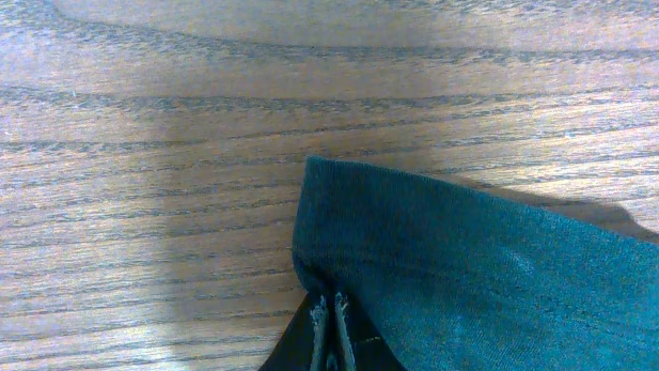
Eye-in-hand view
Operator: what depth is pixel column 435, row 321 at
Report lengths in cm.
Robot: 9.7 cm
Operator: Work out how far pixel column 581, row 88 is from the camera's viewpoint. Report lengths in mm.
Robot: 92 mm
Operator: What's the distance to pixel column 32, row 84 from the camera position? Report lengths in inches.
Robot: 3.6 in
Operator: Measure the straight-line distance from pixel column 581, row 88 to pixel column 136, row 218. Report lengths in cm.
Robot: 12.6 cm
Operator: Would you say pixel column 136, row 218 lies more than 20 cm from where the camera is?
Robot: no
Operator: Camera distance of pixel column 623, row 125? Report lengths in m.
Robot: 0.093 m
